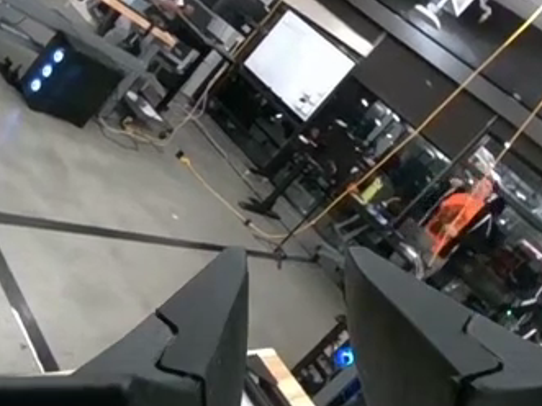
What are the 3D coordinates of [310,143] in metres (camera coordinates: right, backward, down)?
(0.331, -4.562, -0.516)

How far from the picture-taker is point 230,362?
3.01 inches

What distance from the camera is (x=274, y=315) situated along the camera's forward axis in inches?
134.00

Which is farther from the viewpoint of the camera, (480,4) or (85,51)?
(480,4)

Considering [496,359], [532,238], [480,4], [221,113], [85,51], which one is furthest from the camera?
[221,113]

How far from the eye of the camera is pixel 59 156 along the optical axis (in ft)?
9.872

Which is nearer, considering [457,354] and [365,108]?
[457,354]

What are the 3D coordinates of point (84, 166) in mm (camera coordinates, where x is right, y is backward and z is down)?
(-1128, -3144, -223)

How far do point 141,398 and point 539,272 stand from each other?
4.929 m

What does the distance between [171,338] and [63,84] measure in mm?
3492

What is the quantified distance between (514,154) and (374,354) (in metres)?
5.026

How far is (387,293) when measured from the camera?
0.084 metres

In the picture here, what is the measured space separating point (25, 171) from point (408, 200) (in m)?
3.241

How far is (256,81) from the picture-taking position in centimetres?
546.8

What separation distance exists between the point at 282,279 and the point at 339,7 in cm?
293.8

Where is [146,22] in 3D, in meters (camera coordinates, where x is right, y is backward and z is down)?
(-0.814, -3.372, -1.180)

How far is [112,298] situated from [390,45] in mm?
3905

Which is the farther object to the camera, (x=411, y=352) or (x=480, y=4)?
(x=480, y=4)

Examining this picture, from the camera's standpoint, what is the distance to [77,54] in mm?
3144

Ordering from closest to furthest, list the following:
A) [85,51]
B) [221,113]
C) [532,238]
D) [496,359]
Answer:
[496,359] → [85,51] → [532,238] → [221,113]

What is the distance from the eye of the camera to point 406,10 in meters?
5.137

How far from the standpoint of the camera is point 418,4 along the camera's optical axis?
511.7cm

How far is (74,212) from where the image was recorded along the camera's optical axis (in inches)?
104.36
